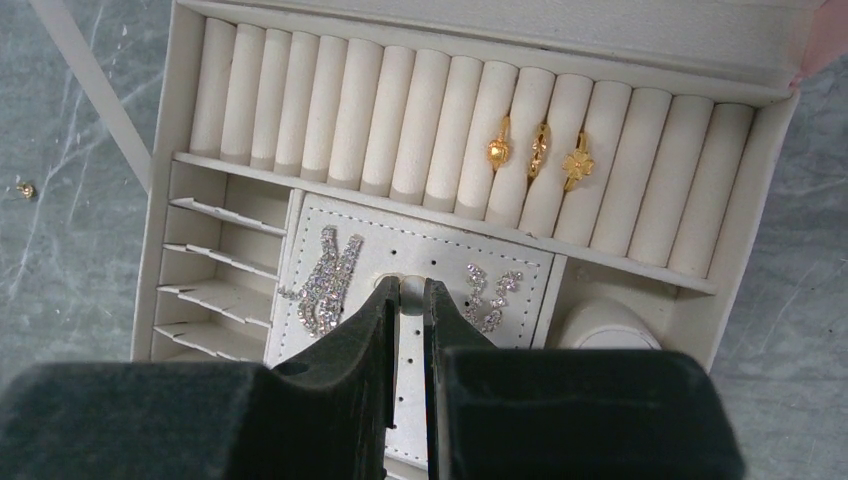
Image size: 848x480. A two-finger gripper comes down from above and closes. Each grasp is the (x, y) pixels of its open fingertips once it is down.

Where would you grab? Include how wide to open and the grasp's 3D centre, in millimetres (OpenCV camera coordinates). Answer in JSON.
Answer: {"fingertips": [[532, 164], [623, 157]], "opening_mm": 31, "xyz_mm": [52, -27, 155]}

